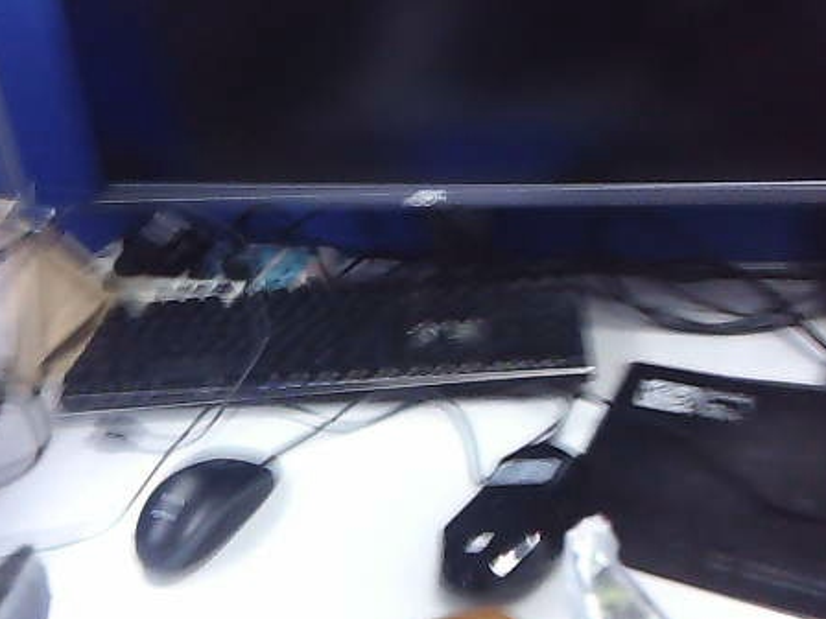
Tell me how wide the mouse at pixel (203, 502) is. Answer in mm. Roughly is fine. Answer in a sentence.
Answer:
I'd estimate 58mm.
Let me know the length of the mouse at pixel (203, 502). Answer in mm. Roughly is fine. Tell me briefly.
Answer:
Around 91mm, longest side.
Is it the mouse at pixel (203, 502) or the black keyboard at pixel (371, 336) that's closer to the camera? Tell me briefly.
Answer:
The mouse, I think.
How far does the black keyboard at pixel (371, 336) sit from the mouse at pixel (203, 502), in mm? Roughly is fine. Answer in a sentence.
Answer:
My estimate is 200mm.
